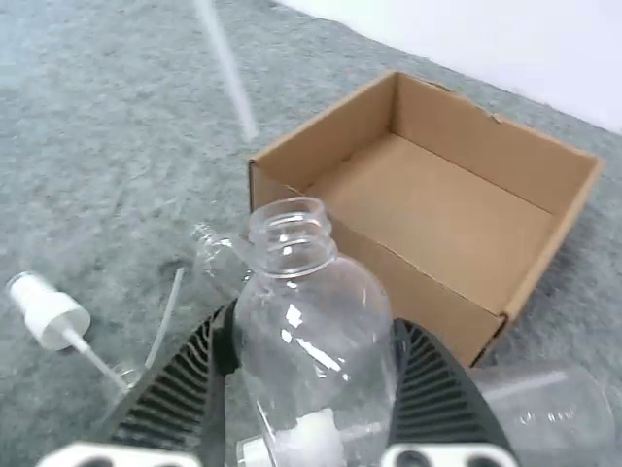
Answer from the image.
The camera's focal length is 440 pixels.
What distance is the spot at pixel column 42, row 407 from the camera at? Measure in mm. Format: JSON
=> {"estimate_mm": 222}
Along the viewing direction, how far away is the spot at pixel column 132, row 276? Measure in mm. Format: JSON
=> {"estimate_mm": 280}
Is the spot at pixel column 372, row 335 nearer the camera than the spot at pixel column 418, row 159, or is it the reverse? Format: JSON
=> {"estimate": "spot at pixel column 372, row 335"}
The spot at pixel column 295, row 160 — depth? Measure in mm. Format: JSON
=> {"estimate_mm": 330}
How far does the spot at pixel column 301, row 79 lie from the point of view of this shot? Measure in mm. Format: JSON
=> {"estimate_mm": 493}
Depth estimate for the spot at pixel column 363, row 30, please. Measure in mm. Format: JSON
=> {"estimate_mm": 577}
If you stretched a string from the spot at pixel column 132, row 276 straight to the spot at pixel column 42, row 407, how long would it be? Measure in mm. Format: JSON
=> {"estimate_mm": 87}
